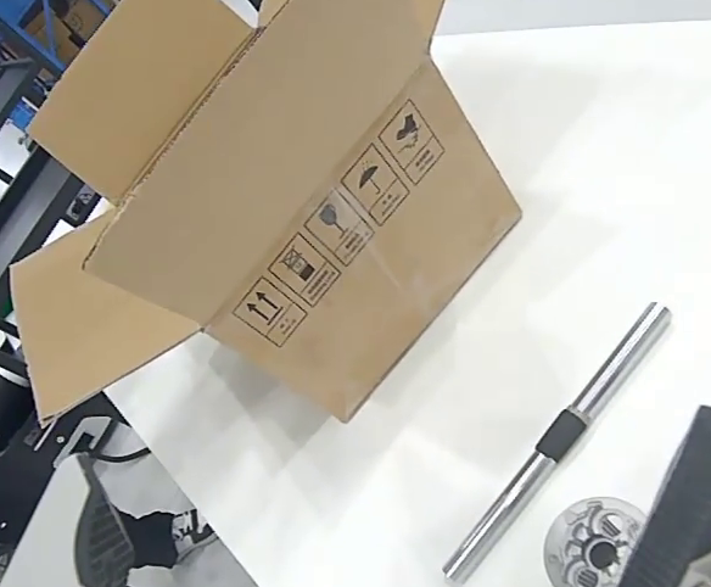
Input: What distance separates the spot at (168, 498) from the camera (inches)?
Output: around 62.9 in
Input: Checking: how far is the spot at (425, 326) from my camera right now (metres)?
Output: around 0.507 m
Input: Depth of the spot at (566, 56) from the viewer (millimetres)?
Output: around 582 mm
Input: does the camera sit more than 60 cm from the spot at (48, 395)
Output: no
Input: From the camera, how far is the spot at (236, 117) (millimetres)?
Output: around 328 mm
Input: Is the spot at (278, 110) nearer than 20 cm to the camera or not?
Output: no
